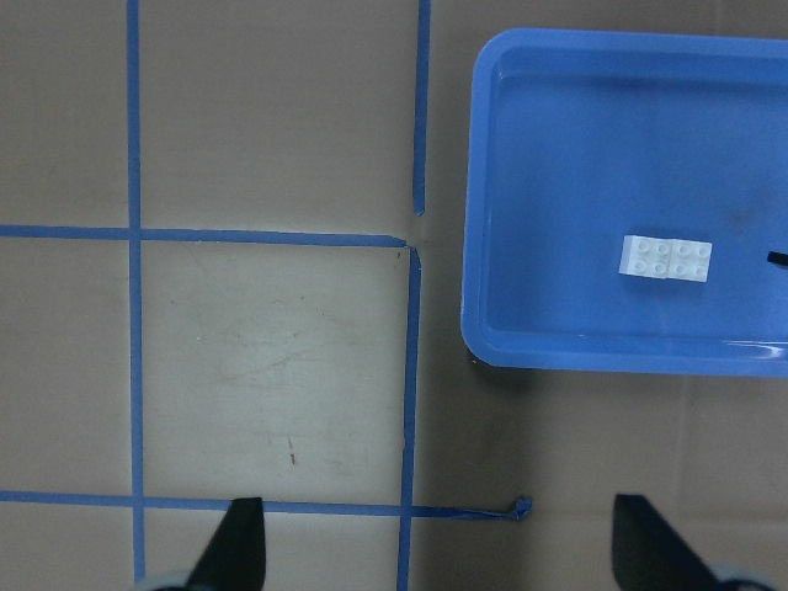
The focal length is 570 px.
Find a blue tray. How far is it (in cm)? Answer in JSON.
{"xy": [608, 136], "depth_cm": 47.4}
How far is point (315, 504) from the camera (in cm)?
51.0
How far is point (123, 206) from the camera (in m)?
0.484
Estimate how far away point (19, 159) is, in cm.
48.0
